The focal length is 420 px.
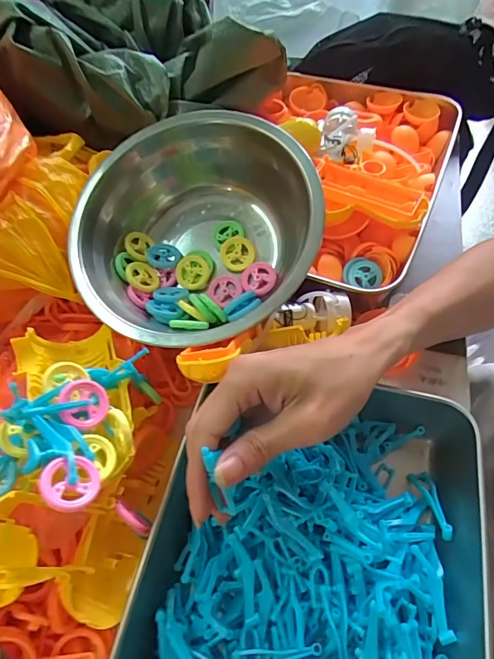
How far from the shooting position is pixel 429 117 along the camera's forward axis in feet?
1.549

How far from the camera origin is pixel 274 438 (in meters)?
0.224

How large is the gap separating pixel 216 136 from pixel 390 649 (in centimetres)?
37.6

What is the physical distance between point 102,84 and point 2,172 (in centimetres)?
13.3

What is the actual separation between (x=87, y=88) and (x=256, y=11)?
1.201ft

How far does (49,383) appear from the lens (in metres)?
0.257

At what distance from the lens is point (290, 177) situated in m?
0.330

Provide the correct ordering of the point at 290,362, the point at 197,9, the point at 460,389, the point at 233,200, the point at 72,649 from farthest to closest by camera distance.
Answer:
the point at 197,9 > the point at 233,200 > the point at 460,389 > the point at 72,649 > the point at 290,362

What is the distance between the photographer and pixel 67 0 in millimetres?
425

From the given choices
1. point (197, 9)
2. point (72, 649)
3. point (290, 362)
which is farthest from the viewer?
point (197, 9)

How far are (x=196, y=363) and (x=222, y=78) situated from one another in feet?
0.993

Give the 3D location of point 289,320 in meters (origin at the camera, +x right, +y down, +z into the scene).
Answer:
(0.034, -0.007, 0.341)

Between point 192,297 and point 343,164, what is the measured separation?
0.197 meters

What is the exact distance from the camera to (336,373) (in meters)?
0.233

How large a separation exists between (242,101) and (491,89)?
31.2cm

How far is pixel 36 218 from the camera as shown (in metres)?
0.332

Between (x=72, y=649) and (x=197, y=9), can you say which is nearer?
(x=72, y=649)

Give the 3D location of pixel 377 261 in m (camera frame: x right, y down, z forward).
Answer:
(0.117, -0.061, 0.379)

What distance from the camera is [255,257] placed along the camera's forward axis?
36.8cm

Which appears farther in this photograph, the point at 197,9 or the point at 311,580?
the point at 197,9

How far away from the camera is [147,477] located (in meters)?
0.322

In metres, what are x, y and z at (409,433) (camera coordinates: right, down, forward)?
(0.124, 0.079, 0.321)

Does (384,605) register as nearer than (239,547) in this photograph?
Yes
